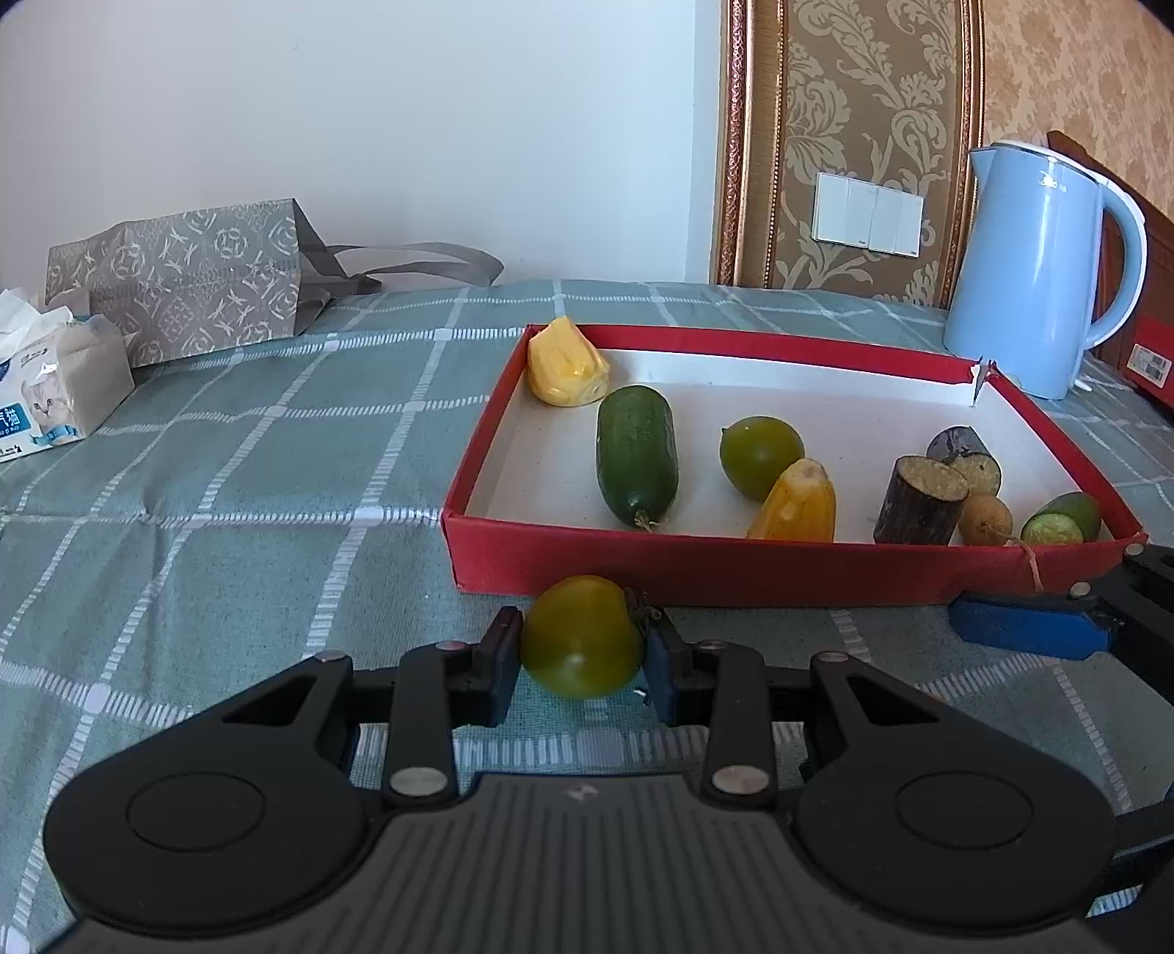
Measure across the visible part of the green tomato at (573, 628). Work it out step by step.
Real size ≈ 3.2 cm
Edge pixels: (556, 583), (600, 697)
Apparent size = sqrt((600 - 556)^2 + (697 - 583)^2) = 122 px
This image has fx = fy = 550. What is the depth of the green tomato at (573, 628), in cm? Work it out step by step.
Distance = focal length * real size / apparent size = 550 * 3.2 / 122 = 14.4 cm
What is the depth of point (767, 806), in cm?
5.5
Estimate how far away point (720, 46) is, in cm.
45.9
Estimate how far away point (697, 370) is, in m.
0.322
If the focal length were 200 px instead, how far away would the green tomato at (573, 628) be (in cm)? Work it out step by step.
Distance = focal length * real size / apparent size = 200 * 3.2 / 122 = 5.2 cm
